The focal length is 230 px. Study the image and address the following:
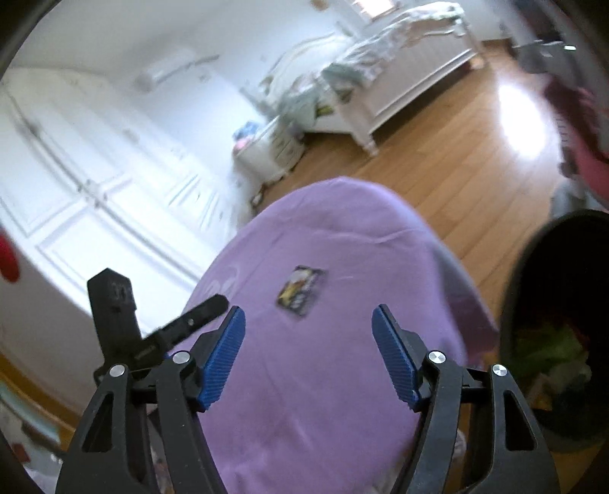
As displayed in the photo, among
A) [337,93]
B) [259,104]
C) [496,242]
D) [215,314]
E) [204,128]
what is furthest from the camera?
[259,104]

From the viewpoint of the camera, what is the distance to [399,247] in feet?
0.663

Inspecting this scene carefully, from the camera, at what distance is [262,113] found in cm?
293.1

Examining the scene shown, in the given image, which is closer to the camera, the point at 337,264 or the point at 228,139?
the point at 337,264

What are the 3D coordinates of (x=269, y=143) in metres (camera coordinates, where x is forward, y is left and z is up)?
(2.503, 0.416, 1.277)

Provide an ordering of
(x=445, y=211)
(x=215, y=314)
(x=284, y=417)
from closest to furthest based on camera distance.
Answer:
(x=284, y=417)
(x=215, y=314)
(x=445, y=211)

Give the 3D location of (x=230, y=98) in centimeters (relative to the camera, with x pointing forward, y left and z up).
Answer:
(261.9, 102.5, 214.3)

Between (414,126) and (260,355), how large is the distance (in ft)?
5.894

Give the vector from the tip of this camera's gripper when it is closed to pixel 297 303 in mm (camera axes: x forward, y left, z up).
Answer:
(132, 9, -19)

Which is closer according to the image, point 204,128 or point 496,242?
point 496,242

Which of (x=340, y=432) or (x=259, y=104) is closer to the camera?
(x=340, y=432)

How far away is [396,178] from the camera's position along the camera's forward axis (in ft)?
4.068

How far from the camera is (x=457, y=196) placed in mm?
865

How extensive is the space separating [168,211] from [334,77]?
1.329 metres

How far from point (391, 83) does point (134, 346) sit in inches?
74.57

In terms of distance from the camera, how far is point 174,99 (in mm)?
2108

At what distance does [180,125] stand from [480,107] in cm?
294.6

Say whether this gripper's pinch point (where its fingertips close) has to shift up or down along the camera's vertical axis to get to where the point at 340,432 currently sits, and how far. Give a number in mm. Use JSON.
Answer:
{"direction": "down", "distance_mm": 91}

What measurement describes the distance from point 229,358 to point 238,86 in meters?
3.671

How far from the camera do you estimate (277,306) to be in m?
0.284

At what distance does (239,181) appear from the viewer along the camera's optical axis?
269.5 centimetres

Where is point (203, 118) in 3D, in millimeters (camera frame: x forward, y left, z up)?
(2376, 1268, 1684)

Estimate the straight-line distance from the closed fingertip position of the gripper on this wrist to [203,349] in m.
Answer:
0.063

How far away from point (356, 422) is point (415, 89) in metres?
2.014

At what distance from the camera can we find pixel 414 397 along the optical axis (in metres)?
0.060

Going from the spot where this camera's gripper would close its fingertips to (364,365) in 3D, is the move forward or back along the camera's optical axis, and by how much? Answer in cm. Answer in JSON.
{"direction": "forward", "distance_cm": 2.9}

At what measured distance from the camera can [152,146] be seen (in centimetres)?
143.8
